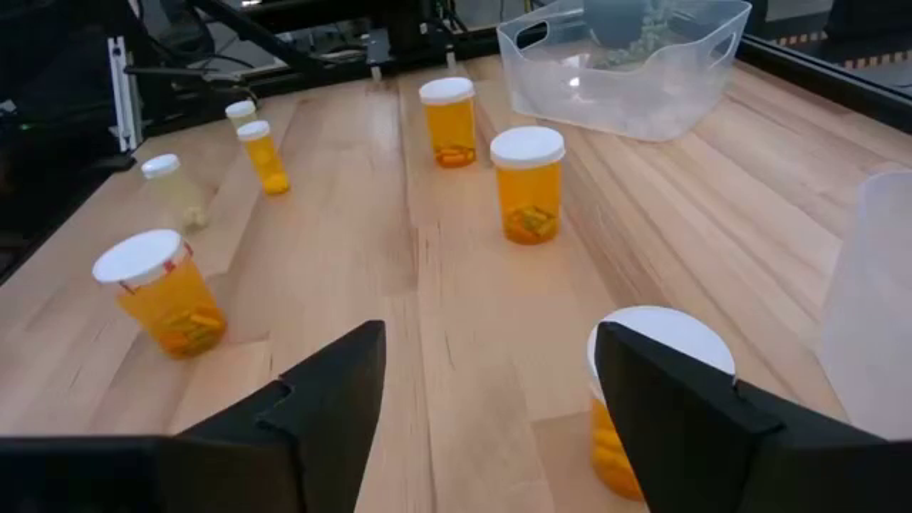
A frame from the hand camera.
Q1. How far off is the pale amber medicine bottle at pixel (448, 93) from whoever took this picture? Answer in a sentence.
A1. Measured from the camera, the pale amber medicine bottle at pixel (448, 93) is 37.3 cm away.

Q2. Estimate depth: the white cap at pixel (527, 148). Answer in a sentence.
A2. The camera depth at the white cap at pixel (527, 148) is 27.7 cm.

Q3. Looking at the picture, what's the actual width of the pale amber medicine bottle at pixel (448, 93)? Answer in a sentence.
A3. The pale amber medicine bottle at pixel (448, 93) measures 4.0 cm across.

